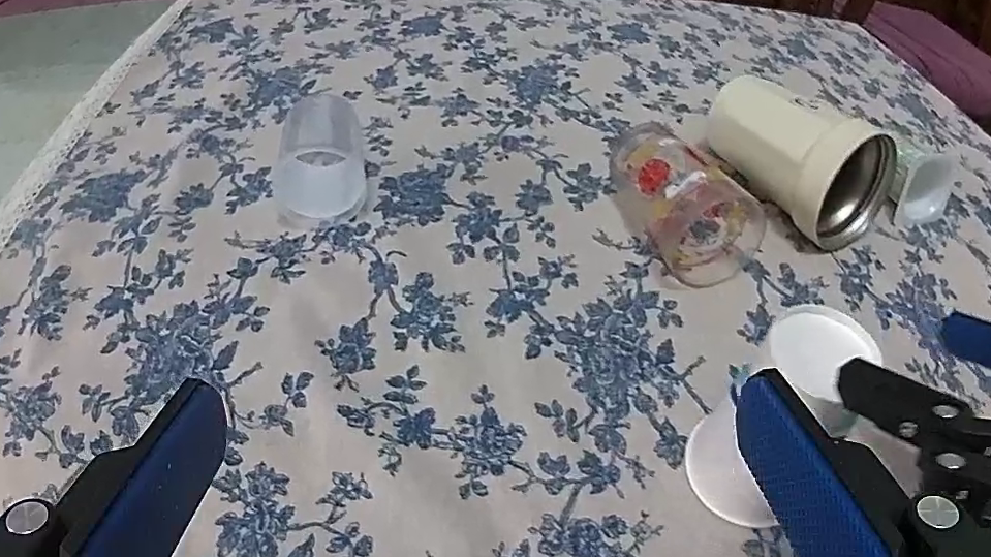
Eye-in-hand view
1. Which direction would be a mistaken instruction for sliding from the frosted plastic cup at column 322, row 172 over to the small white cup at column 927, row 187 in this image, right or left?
Left
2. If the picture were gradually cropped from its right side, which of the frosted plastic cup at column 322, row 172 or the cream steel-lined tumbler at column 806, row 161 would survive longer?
The frosted plastic cup
